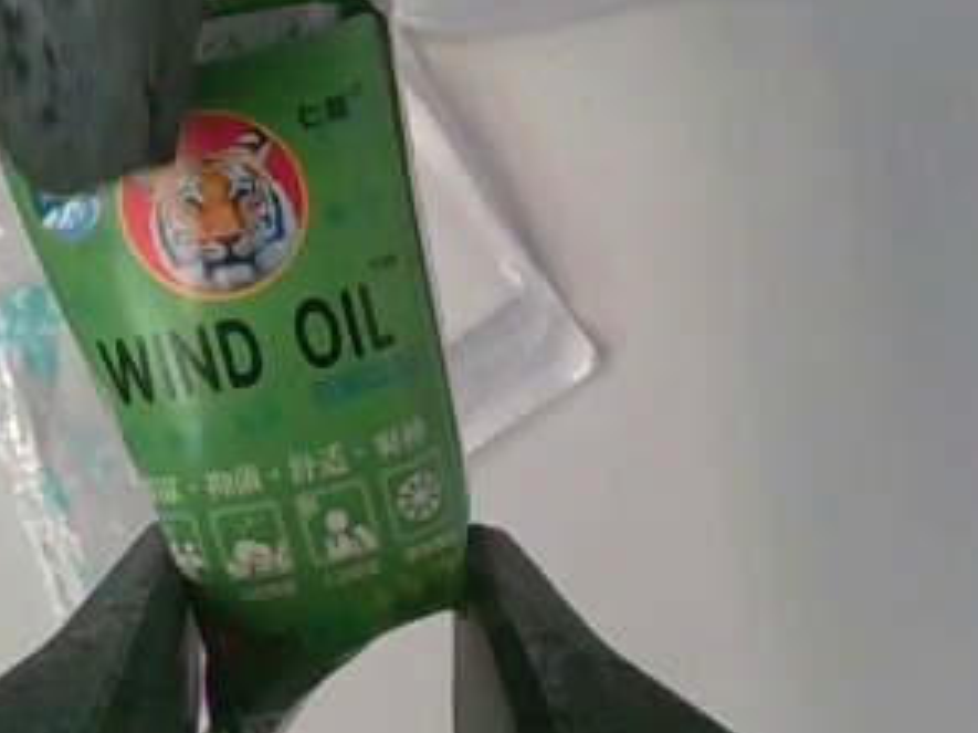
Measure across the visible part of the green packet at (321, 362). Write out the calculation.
Actual size: about 2.8 cm
Edge pixels: (123, 430), (434, 325)
Apparent size = sqrt((434 - 123)^2 + (430 - 325)^2) = 328 px
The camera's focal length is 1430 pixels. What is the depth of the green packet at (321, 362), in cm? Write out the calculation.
Distance from the camera = focal length * actual size / apparent size = 1430 * 2.8 / 328 = 12.2 cm
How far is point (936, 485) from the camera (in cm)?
34.4
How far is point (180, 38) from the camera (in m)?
0.092
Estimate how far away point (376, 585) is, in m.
0.124
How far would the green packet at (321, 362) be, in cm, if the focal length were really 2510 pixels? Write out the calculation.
Distance from the camera = focal length * actual size / apparent size = 2510 * 2.8 / 328 = 21.4 cm
